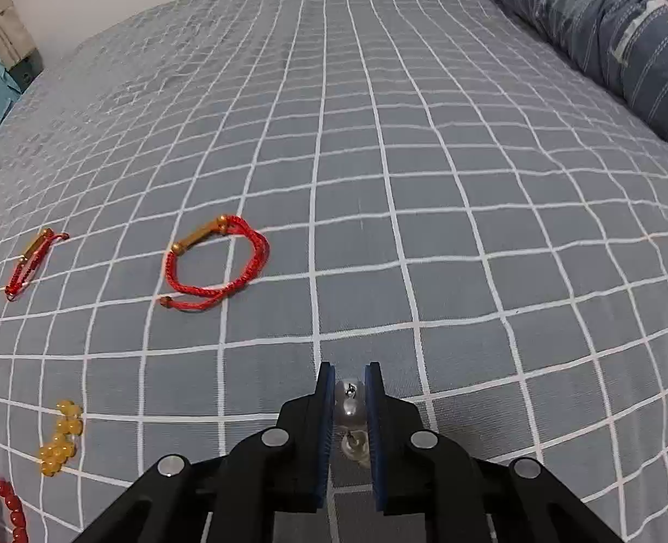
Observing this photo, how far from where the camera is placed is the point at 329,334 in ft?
0.54

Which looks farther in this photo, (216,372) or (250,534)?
(216,372)

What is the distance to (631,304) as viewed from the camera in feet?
0.49

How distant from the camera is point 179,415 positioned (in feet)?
0.48

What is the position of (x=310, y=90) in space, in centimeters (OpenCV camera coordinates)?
(-2.8, -19.8, 33.0)

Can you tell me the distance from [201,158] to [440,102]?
0.23 meters

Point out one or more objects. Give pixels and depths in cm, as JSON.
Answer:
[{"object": "bed", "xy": [453, 208], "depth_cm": 20.5}]

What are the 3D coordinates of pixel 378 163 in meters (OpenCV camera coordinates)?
(0.032, -0.079, 0.237)

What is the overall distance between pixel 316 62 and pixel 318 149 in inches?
8.74

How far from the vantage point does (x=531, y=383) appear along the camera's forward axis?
139 millimetres

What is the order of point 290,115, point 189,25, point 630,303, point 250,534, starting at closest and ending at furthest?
point 250,534
point 630,303
point 290,115
point 189,25

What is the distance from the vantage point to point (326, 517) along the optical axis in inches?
4.61

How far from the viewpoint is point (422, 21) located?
47.6cm

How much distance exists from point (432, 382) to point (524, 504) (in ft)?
0.34

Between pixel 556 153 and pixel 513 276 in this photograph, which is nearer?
pixel 513 276

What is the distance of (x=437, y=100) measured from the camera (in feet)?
0.97

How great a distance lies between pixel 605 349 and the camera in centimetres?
14.0

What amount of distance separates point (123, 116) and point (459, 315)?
492 millimetres
